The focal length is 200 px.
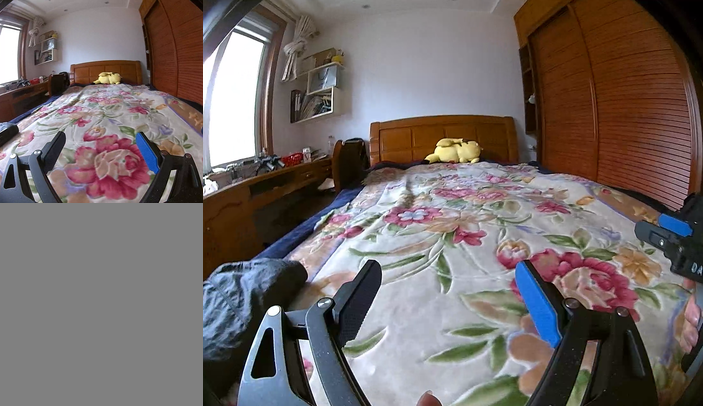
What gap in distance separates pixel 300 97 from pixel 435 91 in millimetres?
1424

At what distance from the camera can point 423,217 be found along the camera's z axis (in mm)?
669

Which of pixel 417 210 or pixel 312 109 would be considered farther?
pixel 312 109

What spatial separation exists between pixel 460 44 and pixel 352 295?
2.346 m

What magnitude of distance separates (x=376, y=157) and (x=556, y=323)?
6.280ft

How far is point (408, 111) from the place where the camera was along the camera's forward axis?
5.828 feet

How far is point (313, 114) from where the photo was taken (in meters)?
1.475

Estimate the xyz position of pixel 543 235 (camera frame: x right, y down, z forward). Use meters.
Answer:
(0.251, 0.089, 0.505)

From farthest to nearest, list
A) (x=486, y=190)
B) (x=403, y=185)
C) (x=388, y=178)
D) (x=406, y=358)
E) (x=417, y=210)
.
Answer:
(x=388, y=178), (x=403, y=185), (x=486, y=190), (x=417, y=210), (x=406, y=358)

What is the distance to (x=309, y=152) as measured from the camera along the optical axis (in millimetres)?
1424

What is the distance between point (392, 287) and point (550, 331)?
32.7 cm

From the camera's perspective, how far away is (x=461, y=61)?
5.551 feet

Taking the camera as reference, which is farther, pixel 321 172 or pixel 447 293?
pixel 321 172

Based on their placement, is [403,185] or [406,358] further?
[403,185]

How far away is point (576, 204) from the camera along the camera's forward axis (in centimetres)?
70.7

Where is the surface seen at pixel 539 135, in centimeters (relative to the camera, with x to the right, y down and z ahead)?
(76.9, -59.7, 156.6)

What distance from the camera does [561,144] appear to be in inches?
51.86

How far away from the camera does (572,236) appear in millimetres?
479

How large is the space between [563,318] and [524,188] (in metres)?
1.016

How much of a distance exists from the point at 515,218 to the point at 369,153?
5.331 feet

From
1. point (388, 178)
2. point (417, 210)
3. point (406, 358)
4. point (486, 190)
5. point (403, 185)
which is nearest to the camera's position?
point (406, 358)

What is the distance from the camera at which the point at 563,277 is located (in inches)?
13.32

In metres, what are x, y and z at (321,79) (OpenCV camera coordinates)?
(-1.292, -1.269, 1.372)
